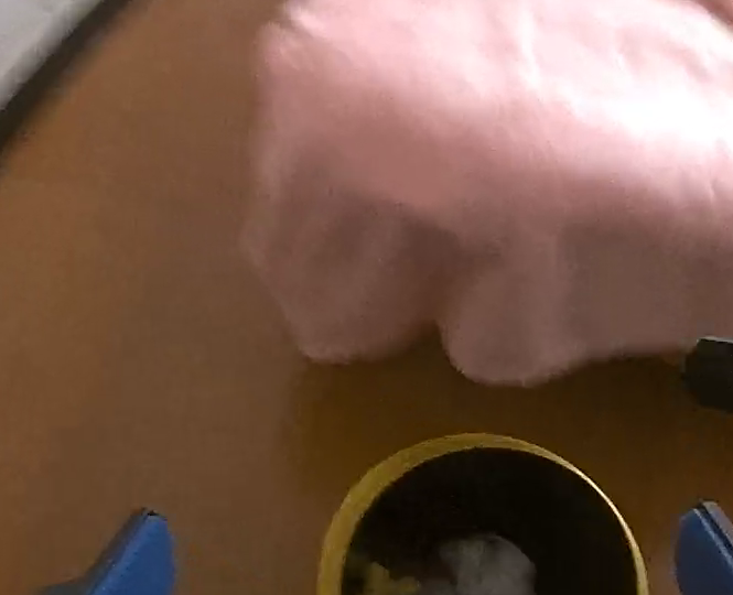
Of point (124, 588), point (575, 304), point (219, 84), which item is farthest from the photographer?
point (219, 84)

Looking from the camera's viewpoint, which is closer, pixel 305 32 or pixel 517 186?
pixel 517 186

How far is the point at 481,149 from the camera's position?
45.5 centimetres

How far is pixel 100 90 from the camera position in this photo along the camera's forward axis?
108.0 cm

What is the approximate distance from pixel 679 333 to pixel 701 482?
31.9 centimetres

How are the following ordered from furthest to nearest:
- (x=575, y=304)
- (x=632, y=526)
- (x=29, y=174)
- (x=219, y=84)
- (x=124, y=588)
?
(x=219, y=84) > (x=29, y=174) > (x=632, y=526) > (x=575, y=304) > (x=124, y=588)

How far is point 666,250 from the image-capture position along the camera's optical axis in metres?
0.460

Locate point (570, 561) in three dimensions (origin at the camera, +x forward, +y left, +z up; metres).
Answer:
(0.575, -0.187, -0.244)

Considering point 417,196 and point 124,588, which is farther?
point 417,196

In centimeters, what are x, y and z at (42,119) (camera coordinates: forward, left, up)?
(103.5, 55.3, 30.5)

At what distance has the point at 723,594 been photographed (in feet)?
0.279

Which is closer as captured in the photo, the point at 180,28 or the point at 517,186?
the point at 517,186

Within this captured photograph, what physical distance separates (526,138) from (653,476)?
494 millimetres

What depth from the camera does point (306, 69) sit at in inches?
19.53

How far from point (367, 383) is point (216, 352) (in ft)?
0.623

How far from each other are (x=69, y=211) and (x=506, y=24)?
68.1 cm

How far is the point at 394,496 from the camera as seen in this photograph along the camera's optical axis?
55.4 centimetres

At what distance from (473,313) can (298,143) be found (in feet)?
0.619

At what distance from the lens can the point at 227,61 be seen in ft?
3.746

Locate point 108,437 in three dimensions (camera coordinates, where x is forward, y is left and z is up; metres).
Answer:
(0.745, 0.305, -0.161)

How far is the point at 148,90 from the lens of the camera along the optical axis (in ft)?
3.568

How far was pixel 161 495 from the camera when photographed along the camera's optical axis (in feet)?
2.344

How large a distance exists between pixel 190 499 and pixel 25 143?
66.5 cm
